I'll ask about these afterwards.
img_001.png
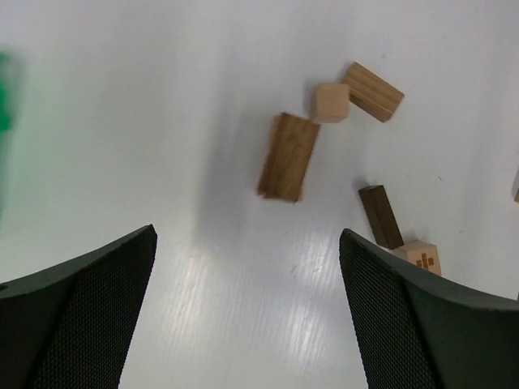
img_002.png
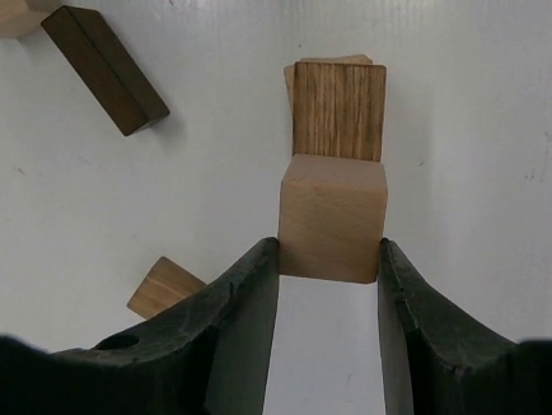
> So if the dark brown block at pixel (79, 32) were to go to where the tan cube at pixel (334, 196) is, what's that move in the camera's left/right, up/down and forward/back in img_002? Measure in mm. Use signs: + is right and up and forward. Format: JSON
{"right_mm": 112, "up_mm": -70, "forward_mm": -77}
